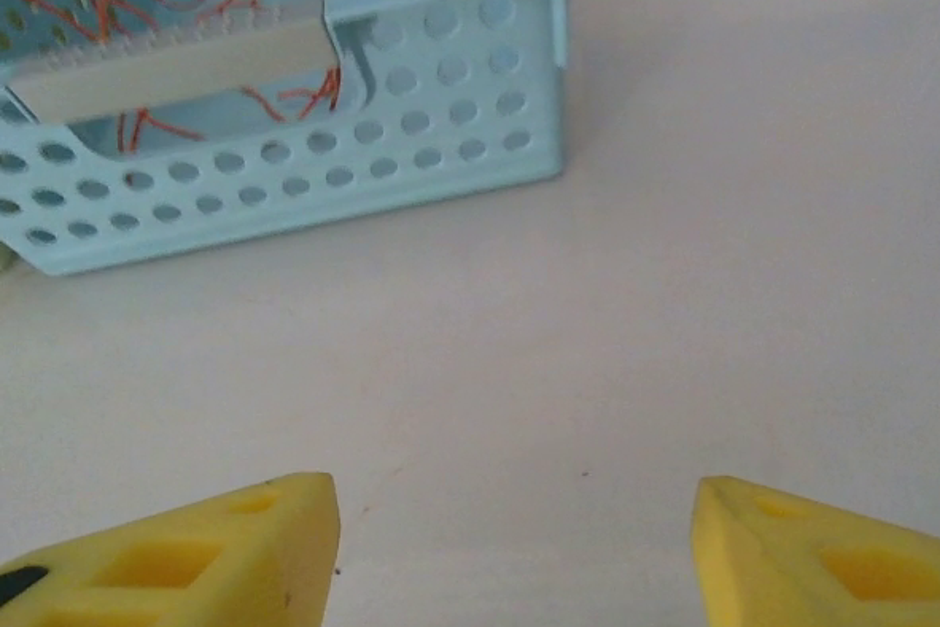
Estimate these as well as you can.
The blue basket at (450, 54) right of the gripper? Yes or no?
No

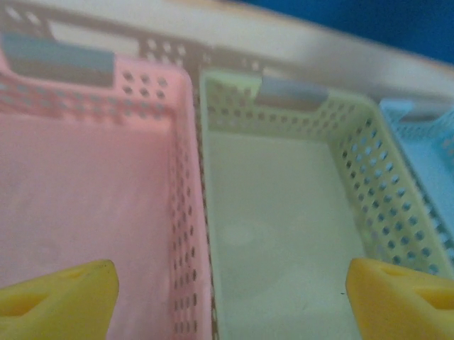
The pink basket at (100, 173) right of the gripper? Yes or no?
No

